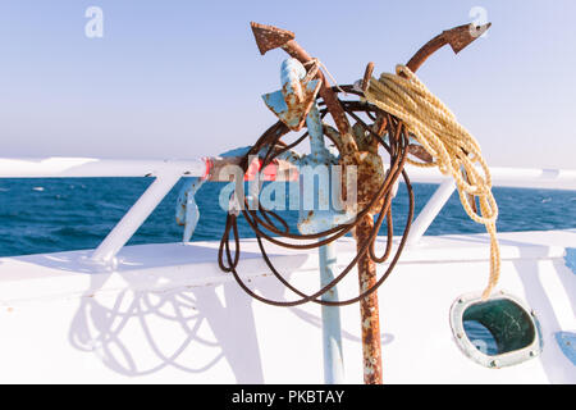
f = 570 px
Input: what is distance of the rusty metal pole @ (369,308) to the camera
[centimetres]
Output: Close to 152.7 centimetres.
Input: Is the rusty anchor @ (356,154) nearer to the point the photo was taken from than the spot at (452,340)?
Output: yep
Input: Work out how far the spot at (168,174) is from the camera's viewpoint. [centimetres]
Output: 160.3 centimetres, roughly.
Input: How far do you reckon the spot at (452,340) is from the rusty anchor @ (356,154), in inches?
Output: Around 33.9 inches, point to point.
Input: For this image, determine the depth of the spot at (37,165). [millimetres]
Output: Around 1442 millimetres.
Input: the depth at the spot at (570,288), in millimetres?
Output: Roughly 2202 millimetres from the viewpoint.
